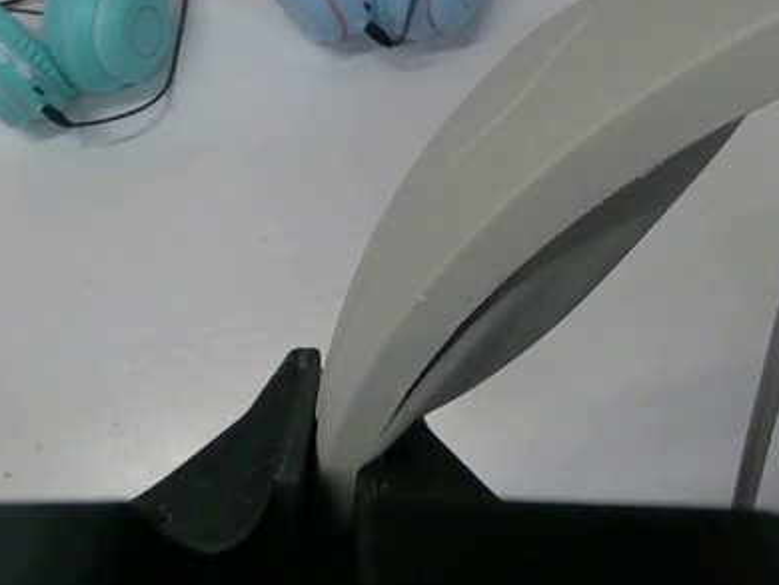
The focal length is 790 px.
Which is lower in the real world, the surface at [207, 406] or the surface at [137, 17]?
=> The surface at [207, 406]
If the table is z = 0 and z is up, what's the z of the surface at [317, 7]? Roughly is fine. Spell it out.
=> Six centimetres
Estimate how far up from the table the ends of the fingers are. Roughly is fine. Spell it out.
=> Thirty-three centimetres
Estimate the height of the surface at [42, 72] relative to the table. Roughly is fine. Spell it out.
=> Six centimetres
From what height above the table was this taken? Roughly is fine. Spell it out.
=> Forty-seven centimetres
